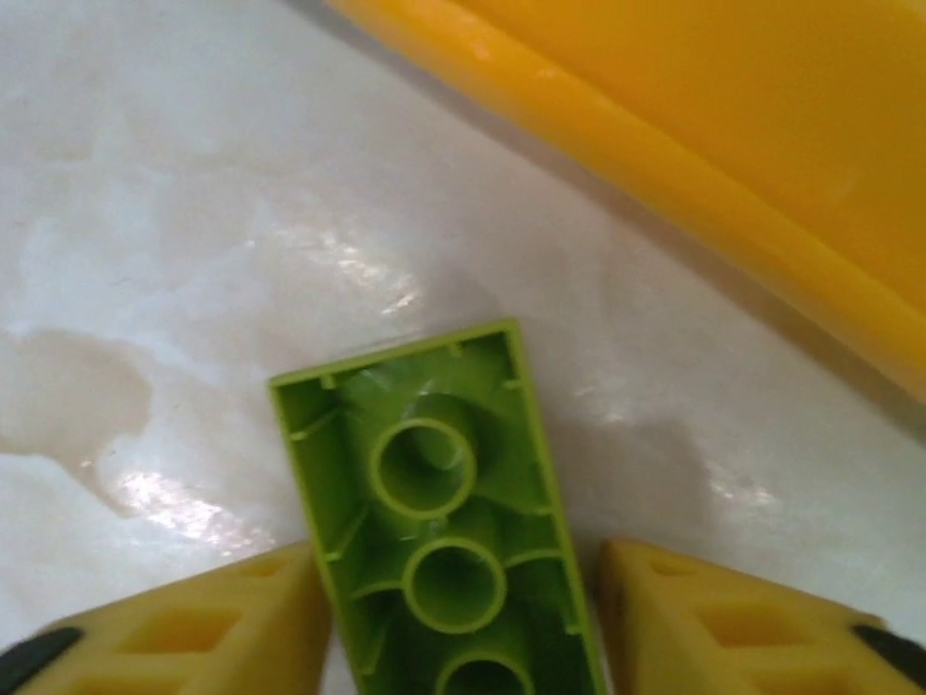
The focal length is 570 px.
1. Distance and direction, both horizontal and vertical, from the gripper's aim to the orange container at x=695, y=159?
Right: 2.1 centimeters, then up: 6.6 centimeters
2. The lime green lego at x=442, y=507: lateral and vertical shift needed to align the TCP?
Left: 0.3 centimeters, then up: 2.4 centimeters
